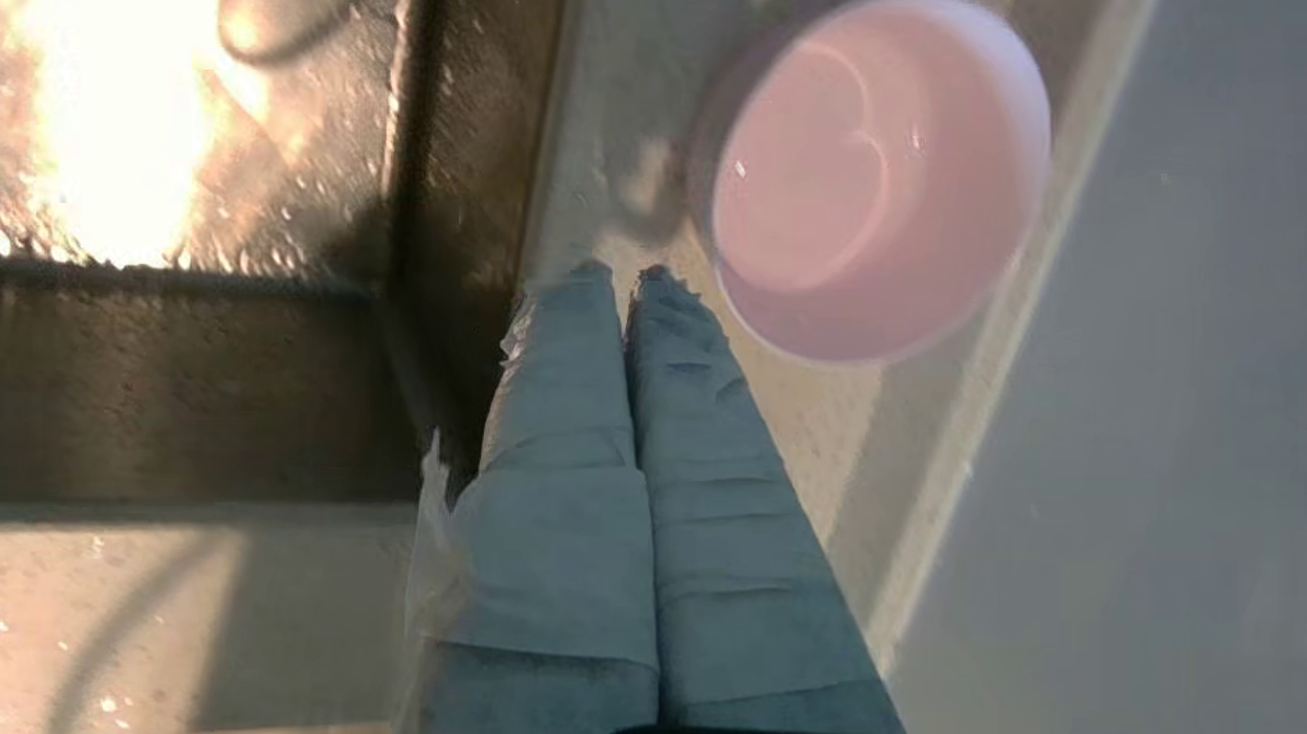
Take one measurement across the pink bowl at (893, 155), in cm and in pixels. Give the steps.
True size ≈ 12.5 cm
Edges: (766, 343), (990, 13)
Size in pixels = √((990 − 766)² + (343 − 13)²) = 399 px
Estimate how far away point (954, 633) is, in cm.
38.9
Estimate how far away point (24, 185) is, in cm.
46.5
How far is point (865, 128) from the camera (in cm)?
32.5
